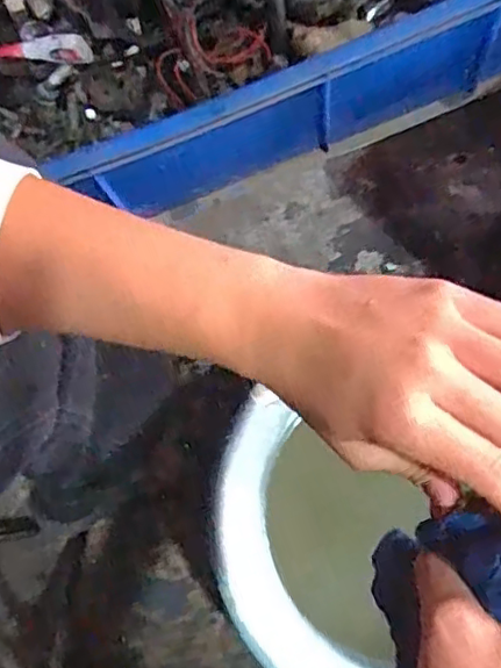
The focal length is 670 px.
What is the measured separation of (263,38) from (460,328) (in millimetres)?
400

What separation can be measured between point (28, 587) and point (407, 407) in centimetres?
65.9

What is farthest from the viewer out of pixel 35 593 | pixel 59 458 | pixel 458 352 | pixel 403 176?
pixel 403 176

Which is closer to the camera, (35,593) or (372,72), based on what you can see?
(372,72)

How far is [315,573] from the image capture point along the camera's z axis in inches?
27.51

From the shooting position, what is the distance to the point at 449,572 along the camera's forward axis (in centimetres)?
26.5

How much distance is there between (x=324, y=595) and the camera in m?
0.692

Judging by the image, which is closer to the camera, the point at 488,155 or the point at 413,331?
the point at 413,331

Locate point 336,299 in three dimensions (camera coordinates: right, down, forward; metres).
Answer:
(0.038, -0.015, 0.291)

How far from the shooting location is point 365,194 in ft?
2.925

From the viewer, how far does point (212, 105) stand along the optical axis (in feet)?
1.707

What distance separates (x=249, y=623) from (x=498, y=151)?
63.4 cm

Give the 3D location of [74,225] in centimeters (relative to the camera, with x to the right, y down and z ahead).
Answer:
(-7.6, -4.7, 30.8)

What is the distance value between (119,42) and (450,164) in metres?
0.440

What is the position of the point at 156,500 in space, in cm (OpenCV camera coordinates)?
(-10.8, 19.5, 80.5)

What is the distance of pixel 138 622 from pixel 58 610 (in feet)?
0.291

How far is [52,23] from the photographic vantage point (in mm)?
664

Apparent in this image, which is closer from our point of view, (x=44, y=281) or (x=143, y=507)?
(x=44, y=281)

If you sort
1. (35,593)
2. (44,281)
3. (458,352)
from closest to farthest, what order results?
1. (458,352)
2. (44,281)
3. (35,593)

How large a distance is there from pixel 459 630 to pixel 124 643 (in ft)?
2.046

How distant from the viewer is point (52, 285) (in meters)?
0.304

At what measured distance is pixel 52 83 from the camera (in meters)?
0.688

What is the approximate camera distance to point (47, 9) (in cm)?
67.2
